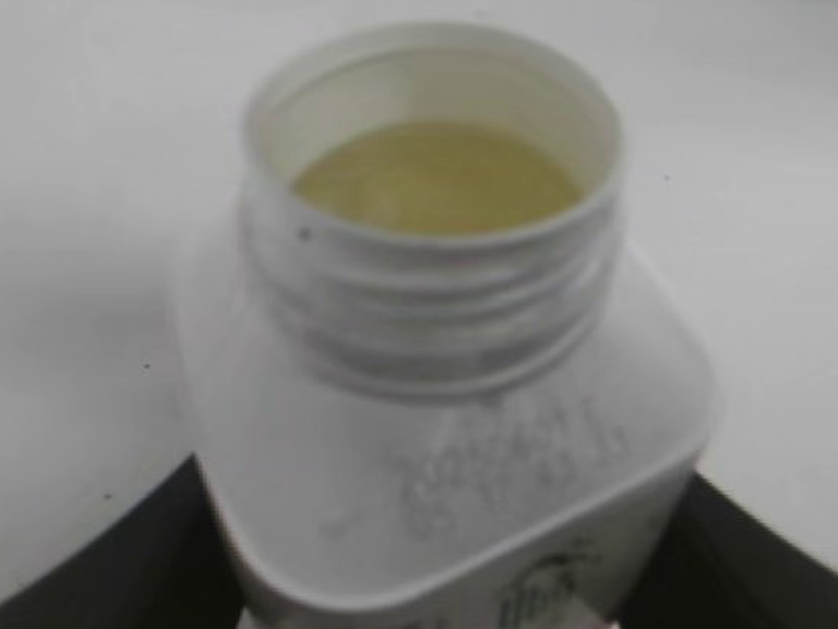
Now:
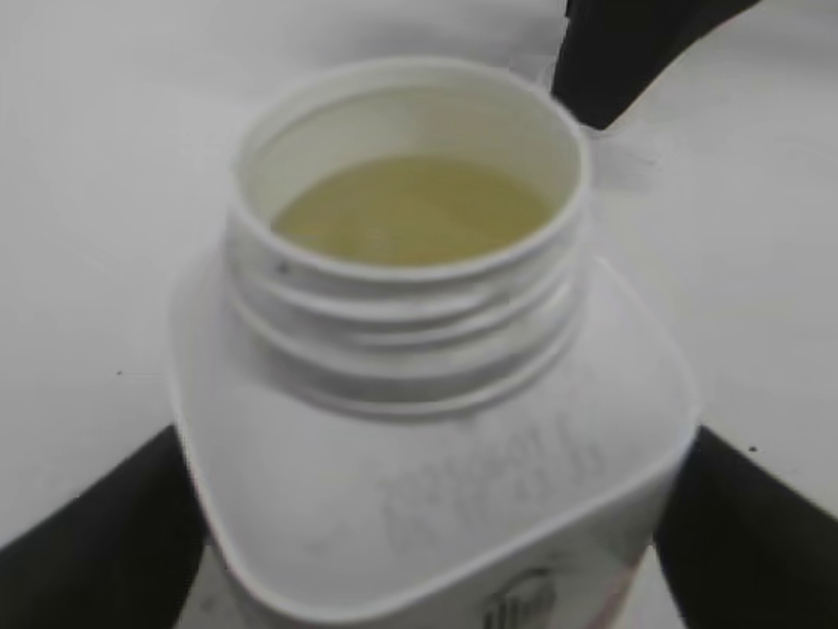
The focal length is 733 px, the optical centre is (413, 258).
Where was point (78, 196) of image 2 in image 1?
out of view
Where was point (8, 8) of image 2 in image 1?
out of view
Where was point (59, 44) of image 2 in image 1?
out of view
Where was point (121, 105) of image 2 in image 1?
out of view
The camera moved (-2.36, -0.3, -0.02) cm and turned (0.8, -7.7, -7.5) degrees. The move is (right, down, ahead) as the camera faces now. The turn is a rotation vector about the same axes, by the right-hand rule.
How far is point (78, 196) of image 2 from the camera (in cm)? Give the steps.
Match in image 1: out of view, so can't triangulate
Estimated depth: about 21.6 cm
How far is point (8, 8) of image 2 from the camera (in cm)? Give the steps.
Match in image 1: out of view, so can't triangulate
Estimated depth: about 28.9 cm
